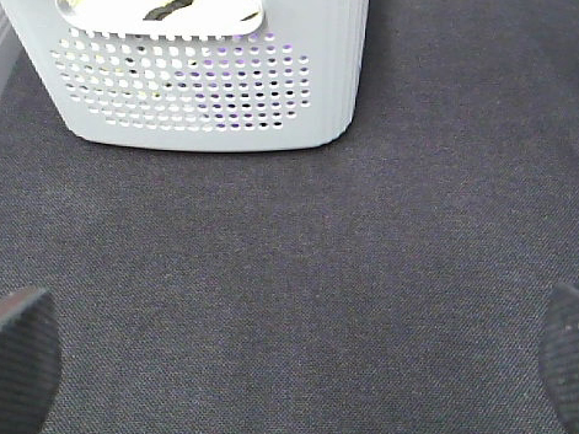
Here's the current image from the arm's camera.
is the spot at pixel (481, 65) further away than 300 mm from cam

yes

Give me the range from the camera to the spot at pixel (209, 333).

384 mm

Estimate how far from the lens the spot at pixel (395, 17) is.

554 mm

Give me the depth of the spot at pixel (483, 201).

429 mm

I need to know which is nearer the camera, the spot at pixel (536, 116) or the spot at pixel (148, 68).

the spot at pixel (148, 68)

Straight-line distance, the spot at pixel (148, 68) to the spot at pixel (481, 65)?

285 mm

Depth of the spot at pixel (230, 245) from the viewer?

420 mm

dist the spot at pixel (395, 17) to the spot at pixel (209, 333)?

343 mm

